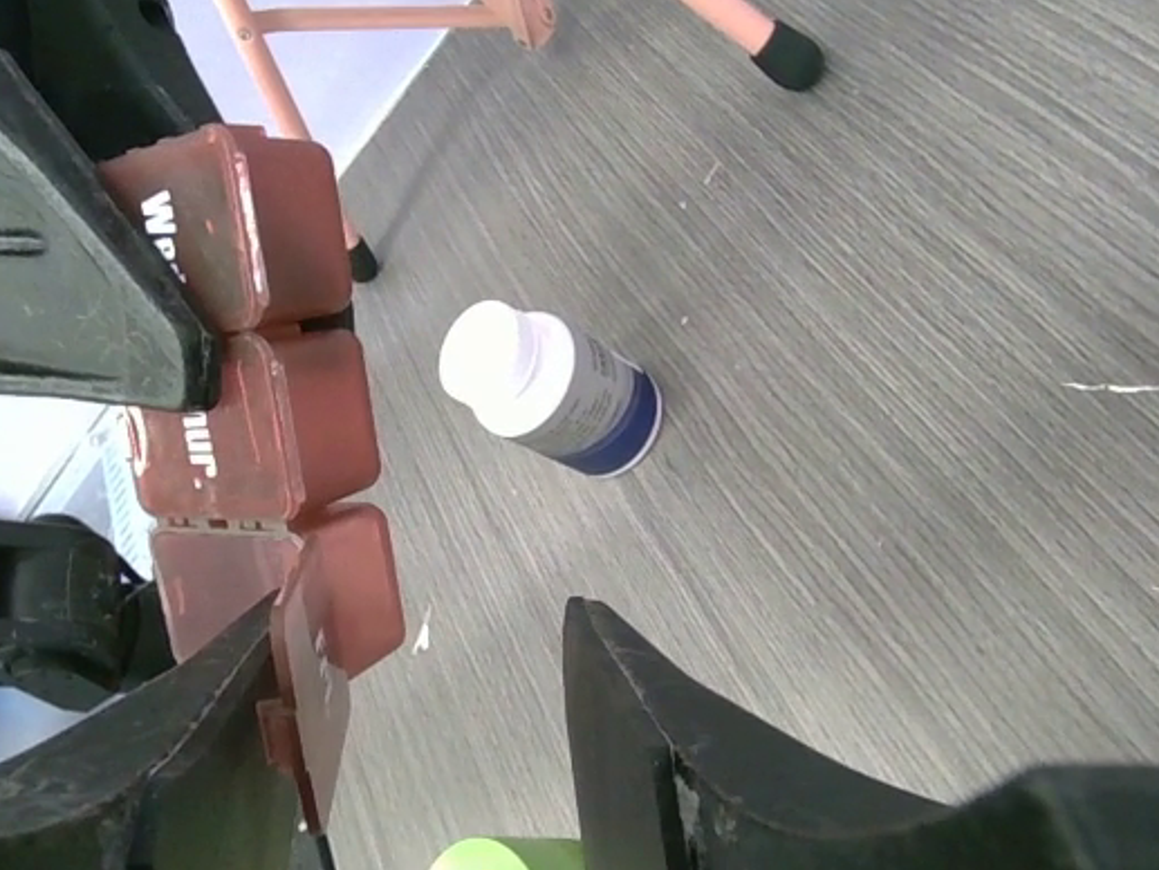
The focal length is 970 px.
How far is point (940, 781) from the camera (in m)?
0.290
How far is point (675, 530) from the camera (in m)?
0.379
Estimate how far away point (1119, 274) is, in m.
0.290
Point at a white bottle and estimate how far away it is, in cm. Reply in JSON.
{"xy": [548, 386], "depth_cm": 35.6}
